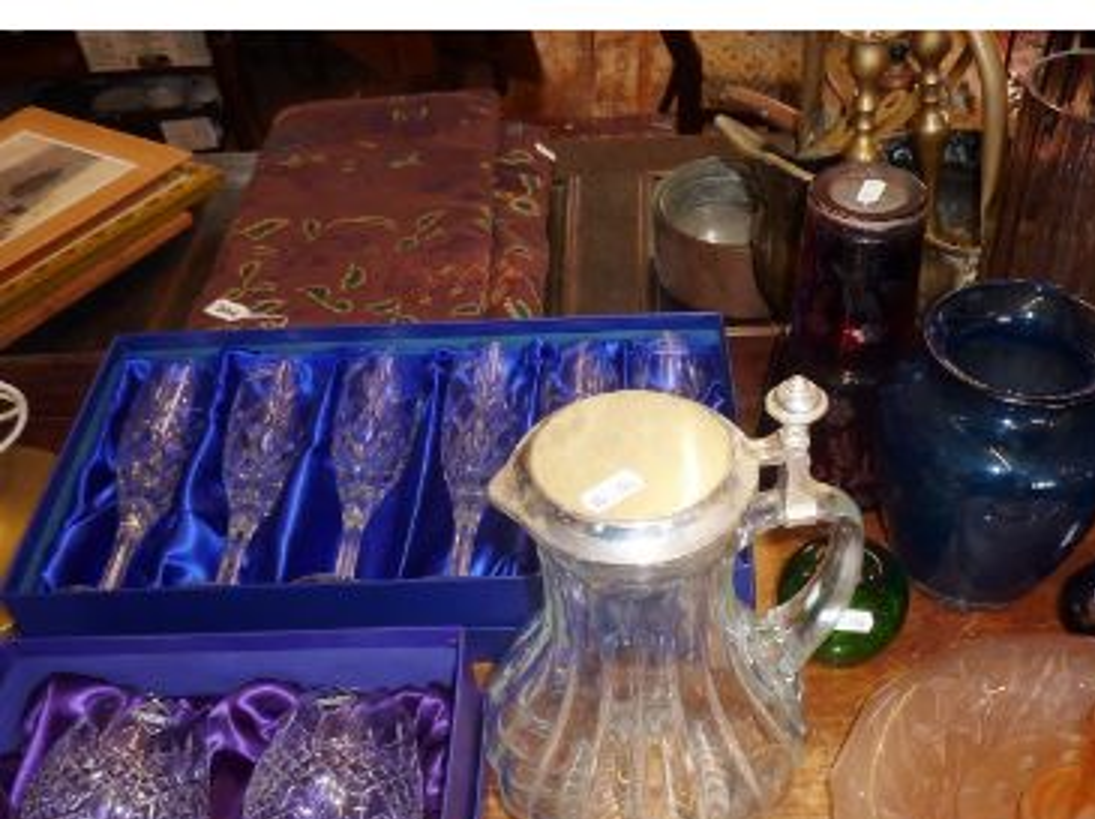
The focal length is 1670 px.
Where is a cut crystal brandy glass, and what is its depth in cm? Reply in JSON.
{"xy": [334, 796], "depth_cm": 88.3}
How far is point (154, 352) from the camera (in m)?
1.151
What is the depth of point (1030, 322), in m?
0.981
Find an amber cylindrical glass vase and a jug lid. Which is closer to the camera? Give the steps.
Amber cylindrical glass vase: at (1090, 172), depth ≈ 107.1 cm
Jug lid: at (628, 478), depth ≈ 76.7 cm
Compare the depths: 76.7 < 107.1
Answer: jug lid
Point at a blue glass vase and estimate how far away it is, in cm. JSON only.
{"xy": [1003, 439], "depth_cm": 93.6}
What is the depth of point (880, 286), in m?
0.989
